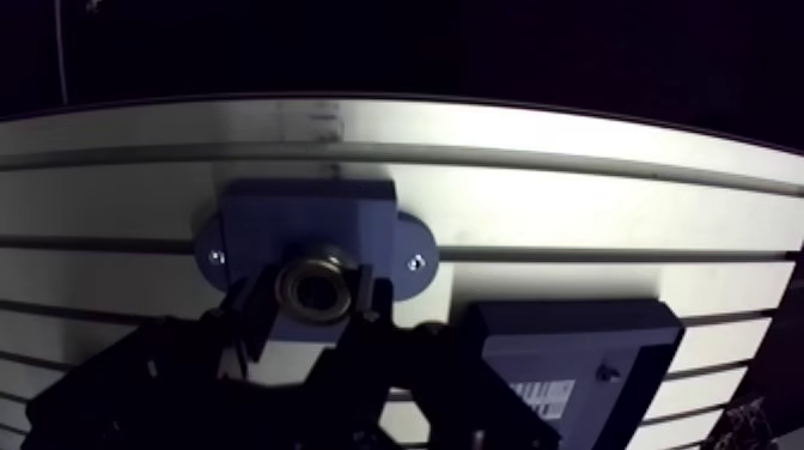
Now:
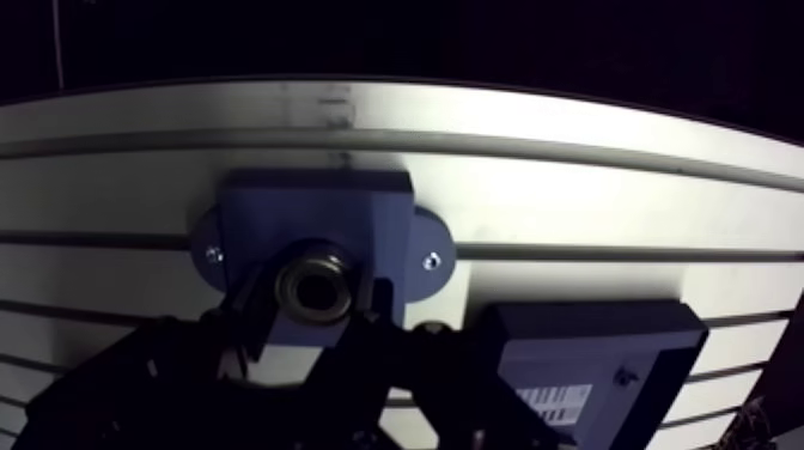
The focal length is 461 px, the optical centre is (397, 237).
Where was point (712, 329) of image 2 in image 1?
[689, 327]
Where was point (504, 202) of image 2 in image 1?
[484, 208]
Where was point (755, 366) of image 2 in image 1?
[740, 364]
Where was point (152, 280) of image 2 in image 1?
[157, 282]
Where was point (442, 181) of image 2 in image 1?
[425, 189]
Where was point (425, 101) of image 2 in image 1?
[409, 115]
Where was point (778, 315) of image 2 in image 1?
[760, 313]
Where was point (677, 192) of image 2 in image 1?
[653, 196]
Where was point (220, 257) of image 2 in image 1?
[222, 260]
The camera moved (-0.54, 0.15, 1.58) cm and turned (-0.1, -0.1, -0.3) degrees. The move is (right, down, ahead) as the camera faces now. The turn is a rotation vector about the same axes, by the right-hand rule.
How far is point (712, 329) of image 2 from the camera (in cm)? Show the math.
Match in image 1: (689, 327)
Lens distortion: too large to triangulate
Estimated depth ≈ 24.8 cm
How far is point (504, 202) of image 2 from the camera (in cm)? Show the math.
Match in image 1: (484, 208)
Lens distortion: small
Corrected for the turn = (484, 208) rotated by (0.1, 0.1, 0.3) degrees = (485, 208)
Parallax in x = 485 − 504 = -19 px
Pixels from centre = 485 − 397 = 88 px
Depth = (focal length × move right − pixels from centre × move ahead) ÷ parallax = (461 × (-0.54) − 88 × 1.58) ÷ (-19) = (-248.94 − 139.04) ÷ (-19) = -387.98 ÷ (-19) = 20.4 cm
